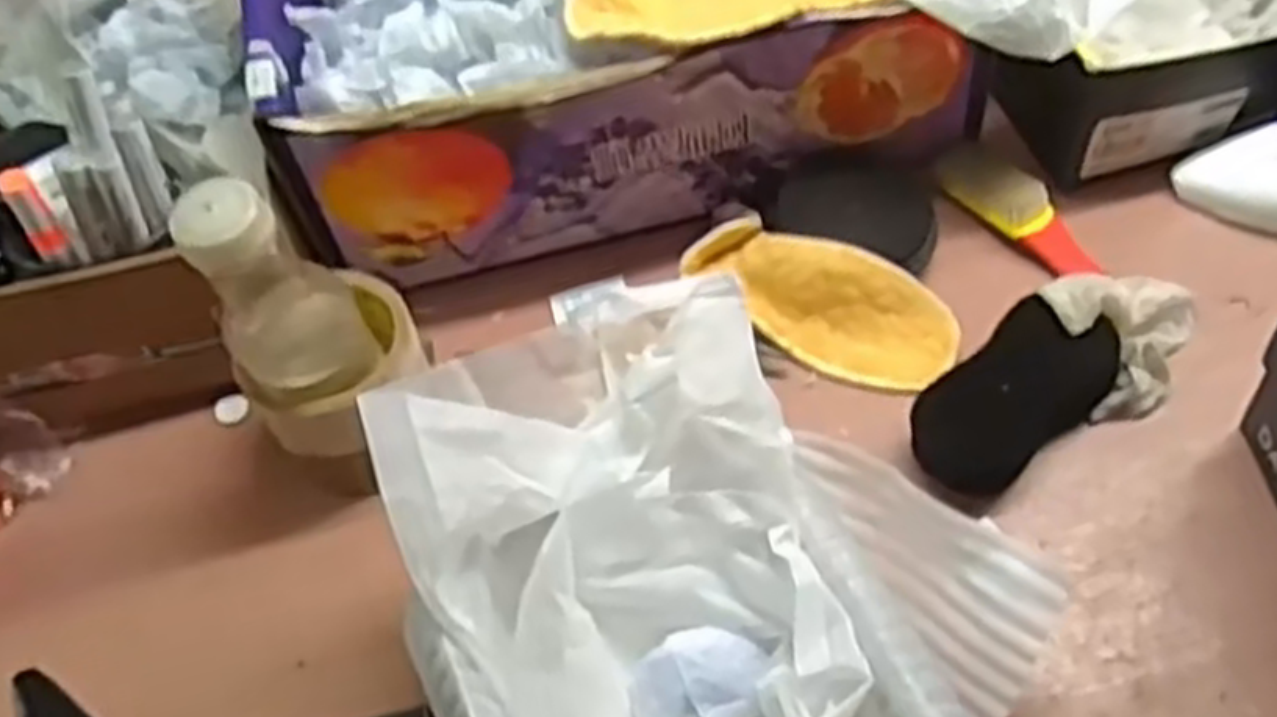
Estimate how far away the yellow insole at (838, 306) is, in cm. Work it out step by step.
Edges: (697, 241), (951, 367)
Real size ≈ 16.4 cm
Apparent size = √((951 - 697)² + (367 - 241)²) = 284 px
Focal length ≈ 1240 px
Depth = focal length · real size / apparent size = 1240 · 16.4 / 284 = 71.6 cm
